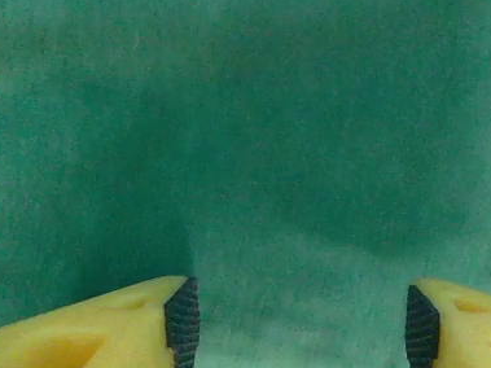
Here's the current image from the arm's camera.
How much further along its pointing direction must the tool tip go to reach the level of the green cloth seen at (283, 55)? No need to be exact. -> 1 in
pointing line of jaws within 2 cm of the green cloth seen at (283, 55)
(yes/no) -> No
